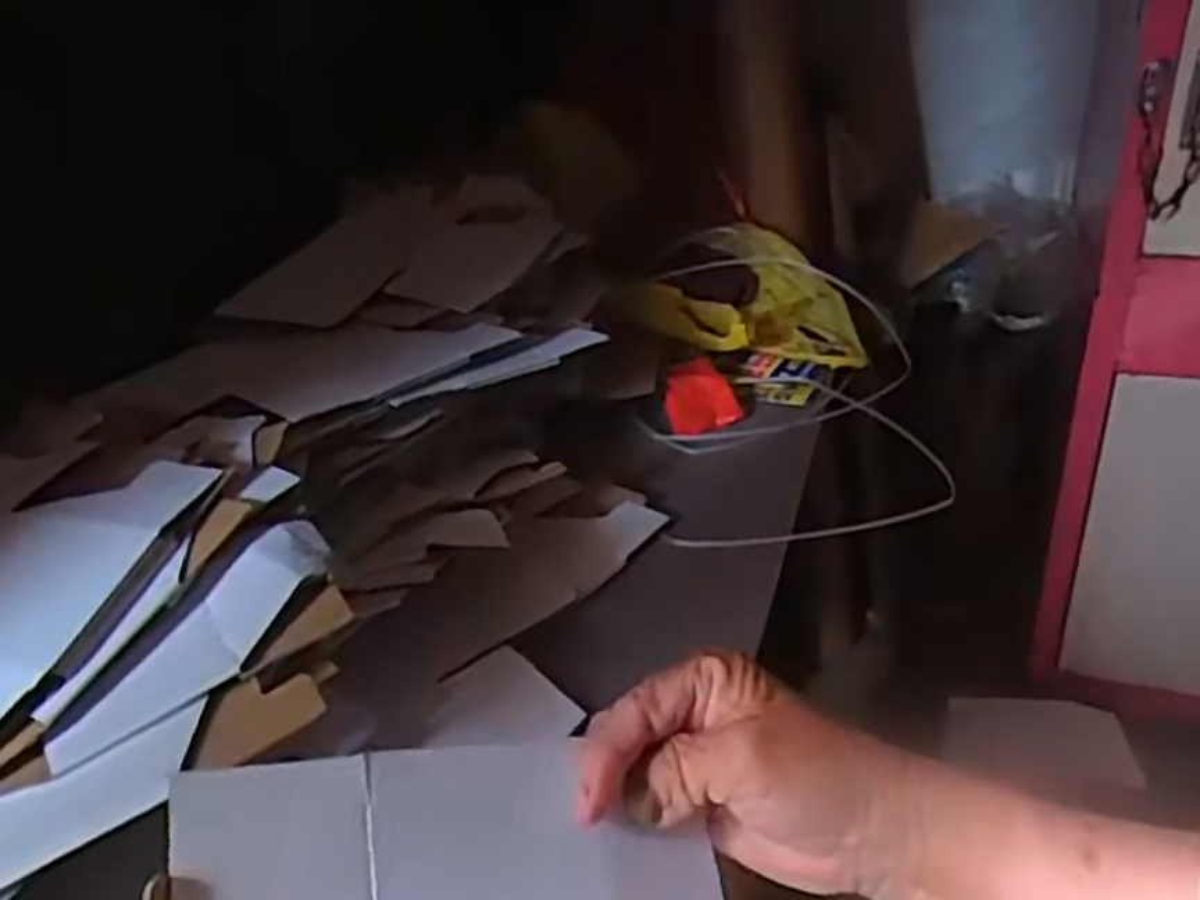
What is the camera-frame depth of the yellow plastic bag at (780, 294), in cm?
97.2
